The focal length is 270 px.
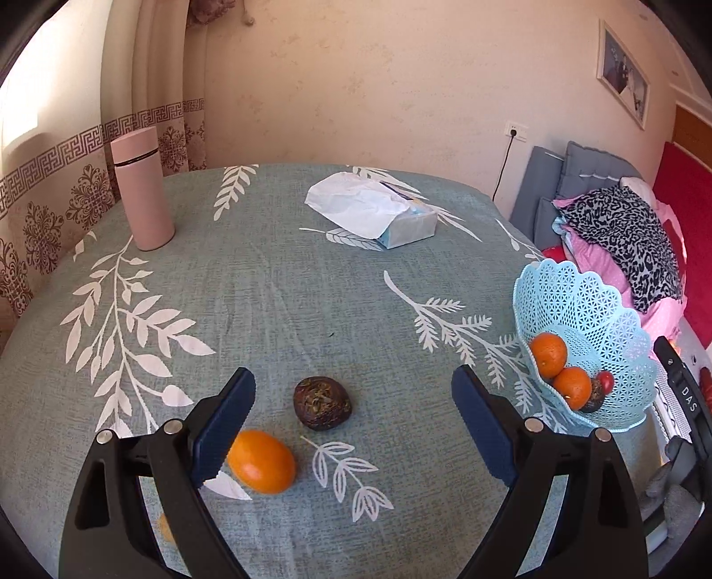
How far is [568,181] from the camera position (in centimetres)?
113.7

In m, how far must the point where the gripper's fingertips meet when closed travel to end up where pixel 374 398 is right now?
0.084

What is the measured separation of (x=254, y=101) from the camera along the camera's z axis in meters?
0.864

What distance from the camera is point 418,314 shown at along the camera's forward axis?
26.8 cm

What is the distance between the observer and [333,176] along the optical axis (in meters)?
0.336

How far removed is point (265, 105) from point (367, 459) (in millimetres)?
1203

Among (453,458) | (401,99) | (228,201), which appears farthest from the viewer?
(401,99)

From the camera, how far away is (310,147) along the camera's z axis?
1059 millimetres

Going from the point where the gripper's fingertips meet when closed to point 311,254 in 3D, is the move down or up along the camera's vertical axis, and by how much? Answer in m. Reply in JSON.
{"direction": "up", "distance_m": 0.082}

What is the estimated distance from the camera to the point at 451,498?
14.2cm

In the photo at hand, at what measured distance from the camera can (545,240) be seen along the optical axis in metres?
1.286

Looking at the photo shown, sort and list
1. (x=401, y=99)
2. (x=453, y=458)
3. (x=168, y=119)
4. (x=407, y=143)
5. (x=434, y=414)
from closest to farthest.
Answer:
(x=453, y=458) < (x=434, y=414) < (x=168, y=119) < (x=401, y=99) < (x=407, y=143)

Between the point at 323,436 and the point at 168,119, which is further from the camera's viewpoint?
the point at 168,119

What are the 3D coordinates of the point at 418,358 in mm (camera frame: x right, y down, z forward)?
(58, 56, 231)

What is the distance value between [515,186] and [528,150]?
0.250 m

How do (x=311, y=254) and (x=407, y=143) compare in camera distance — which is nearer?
(x=311, y=254)

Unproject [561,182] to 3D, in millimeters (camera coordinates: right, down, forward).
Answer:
(1244, -666, 1185)

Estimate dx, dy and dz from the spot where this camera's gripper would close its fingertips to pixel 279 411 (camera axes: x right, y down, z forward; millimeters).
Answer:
(-53, 50, 51)

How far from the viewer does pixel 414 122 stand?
1.054 metres

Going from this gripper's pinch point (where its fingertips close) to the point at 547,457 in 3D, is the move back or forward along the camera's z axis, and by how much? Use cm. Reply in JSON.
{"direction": "back", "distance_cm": 8.1}

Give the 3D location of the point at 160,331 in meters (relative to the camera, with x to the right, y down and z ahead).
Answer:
(-0.181, 0.035, 0.211)

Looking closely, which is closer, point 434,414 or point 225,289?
point 434,414

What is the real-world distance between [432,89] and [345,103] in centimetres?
41.1

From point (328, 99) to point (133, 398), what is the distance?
3.881 ft

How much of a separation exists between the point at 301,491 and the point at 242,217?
13.75 inches

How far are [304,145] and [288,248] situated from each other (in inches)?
37.26

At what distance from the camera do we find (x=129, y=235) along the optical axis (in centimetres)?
31.2
